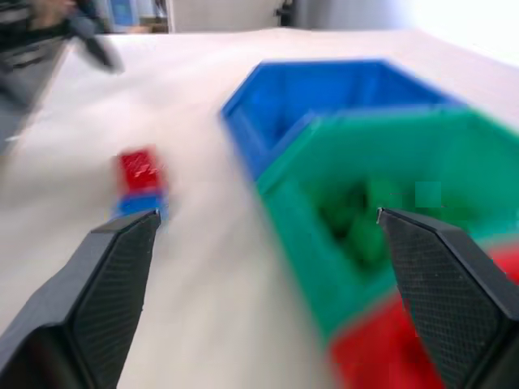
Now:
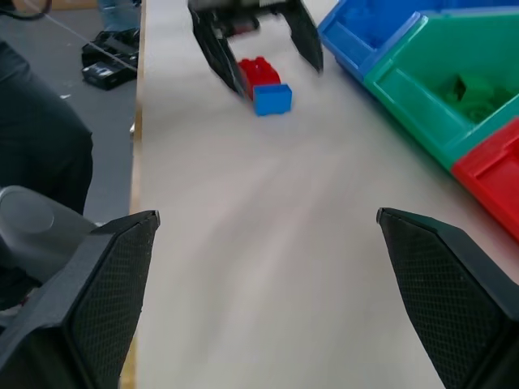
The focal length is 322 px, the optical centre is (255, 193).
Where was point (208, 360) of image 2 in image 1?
out of view
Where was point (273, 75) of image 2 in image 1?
[152, 178]
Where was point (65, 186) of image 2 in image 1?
out of view
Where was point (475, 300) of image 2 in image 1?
on the gripper
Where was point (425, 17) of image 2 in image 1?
[313, 125]
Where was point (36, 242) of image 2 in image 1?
out of view
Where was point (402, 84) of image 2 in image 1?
[287, 205]
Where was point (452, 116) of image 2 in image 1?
[334, 265]
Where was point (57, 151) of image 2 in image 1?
out of view
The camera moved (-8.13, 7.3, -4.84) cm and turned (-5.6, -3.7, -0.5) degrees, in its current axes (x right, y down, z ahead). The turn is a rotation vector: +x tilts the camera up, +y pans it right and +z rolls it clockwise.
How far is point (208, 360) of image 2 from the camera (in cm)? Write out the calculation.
Same point in image 1: out of view, so can't triangulate
Estimated depth: about 14.3 cm
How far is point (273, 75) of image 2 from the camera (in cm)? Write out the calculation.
Same point in image 1: (152, 178)
Lens distortion: small
Corrected for the turn = (152, 178) rotated by (5.6, 3.7, 0.5) degrees = (174, 146)
Parallax in x = 174 - 273 = -99 px
Pixels from centre = 174 - 255 = -81 px
Depth = (focal length * move right - pixels from centre * move ahead) / parallax = (322 * (-8.13) - (-81) * (-4.84)) / (-99) = (-2617.86 - 392.04) / (-99) = -3009.9 / (-99) = 30.4 cm
